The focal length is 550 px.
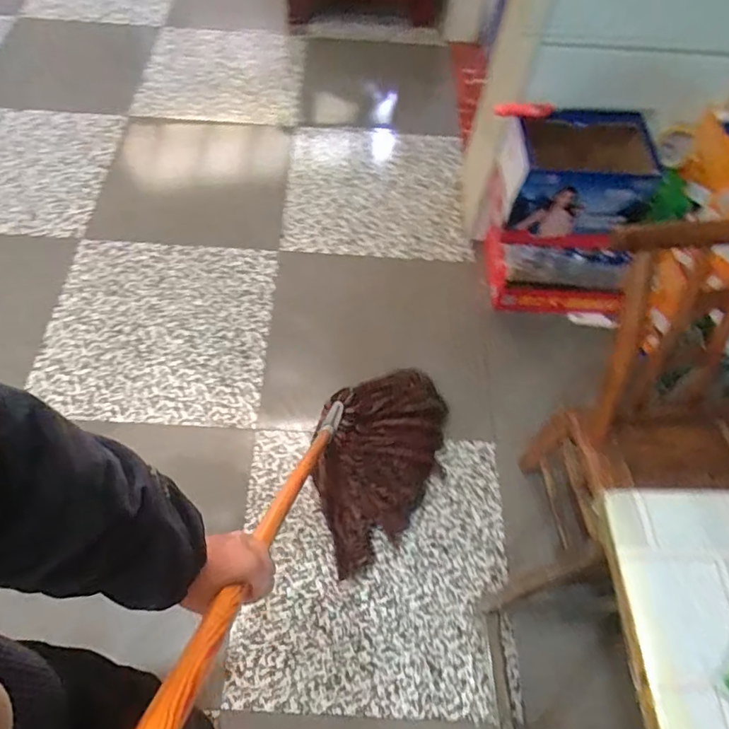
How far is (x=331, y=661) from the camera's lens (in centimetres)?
108.8

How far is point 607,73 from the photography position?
1.293 meters

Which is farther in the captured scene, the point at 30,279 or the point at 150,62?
the point at 150,62

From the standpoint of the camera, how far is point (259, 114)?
77.02 inches

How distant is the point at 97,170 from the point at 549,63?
133.8 centimetres

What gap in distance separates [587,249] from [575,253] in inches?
1.06

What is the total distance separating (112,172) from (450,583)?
5.169ft

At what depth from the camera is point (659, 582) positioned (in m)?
0.589

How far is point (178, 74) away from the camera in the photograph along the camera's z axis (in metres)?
2.072

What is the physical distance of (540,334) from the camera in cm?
155.1

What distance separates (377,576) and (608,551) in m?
0.661

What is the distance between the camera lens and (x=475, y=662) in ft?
3.621

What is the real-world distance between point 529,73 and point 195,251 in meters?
0.986

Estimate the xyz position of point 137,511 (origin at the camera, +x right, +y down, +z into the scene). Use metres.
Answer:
(-0.167, 0.108, 0.395)

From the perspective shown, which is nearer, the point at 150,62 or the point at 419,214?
the point at 419,214

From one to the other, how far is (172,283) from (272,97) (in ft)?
2.844

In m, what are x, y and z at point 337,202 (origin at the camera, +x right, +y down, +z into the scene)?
(-0.087, -0.512, 1.746)

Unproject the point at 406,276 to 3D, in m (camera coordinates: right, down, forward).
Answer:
(0.123, -0.259, 1.622)

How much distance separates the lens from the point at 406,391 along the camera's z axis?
4.384 ft

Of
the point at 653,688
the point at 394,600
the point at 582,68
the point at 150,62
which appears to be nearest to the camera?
the point at 653,688

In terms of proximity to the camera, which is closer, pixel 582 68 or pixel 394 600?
pixel 394 600

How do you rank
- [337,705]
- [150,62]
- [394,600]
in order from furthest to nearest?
[150,62] → [394,600] → [337,705]

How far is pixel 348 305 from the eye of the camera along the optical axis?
5.514 feet
